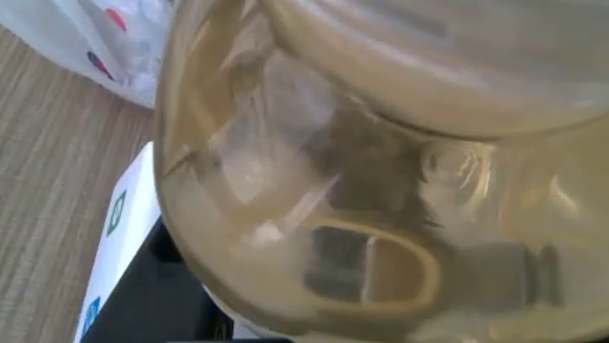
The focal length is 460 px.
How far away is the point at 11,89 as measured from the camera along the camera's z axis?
0.723ft

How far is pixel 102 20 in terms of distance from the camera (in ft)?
0.757

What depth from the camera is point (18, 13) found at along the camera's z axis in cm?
21.8

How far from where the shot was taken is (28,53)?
0.762ft

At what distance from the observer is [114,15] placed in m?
0.226

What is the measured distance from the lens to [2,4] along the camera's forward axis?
214mm

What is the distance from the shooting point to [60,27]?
0.749 ft

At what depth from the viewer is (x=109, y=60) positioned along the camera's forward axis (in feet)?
0.799
